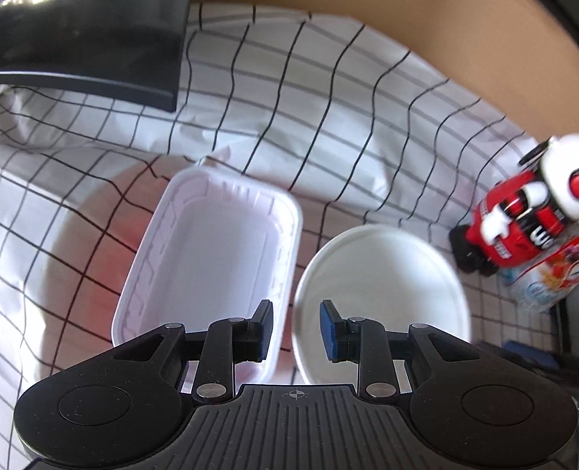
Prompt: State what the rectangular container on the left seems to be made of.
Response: It seems to be made of plastic.

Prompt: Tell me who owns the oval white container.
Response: Can't tell from the photo.

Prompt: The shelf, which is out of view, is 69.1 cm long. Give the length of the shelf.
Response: The shelf is 69.1 cm long.

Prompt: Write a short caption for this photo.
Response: A black gripper reaches toward two pale containers on a white cloth with a dark grid pattern.

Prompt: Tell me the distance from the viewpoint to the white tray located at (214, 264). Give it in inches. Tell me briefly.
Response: Around 9.5 in.

